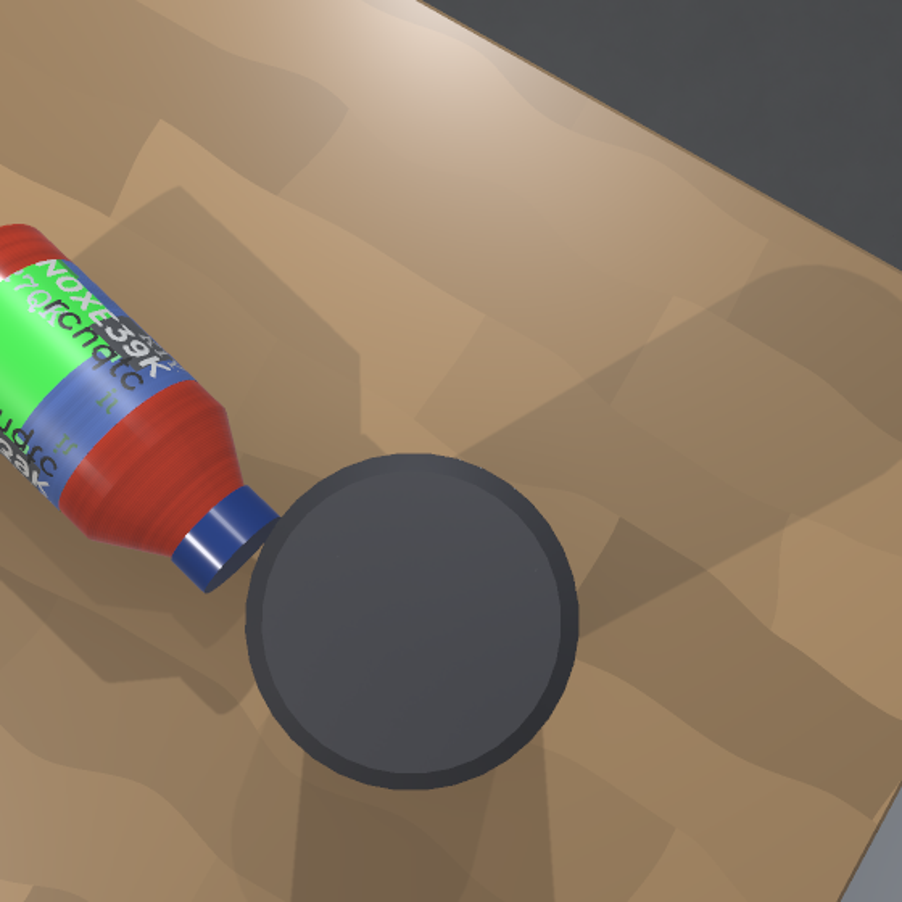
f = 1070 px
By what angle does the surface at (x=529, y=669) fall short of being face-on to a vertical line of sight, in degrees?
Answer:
0
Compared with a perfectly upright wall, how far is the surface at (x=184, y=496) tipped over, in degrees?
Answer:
58
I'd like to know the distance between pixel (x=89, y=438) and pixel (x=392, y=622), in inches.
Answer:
4.6
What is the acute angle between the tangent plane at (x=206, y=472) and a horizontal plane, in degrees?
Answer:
47
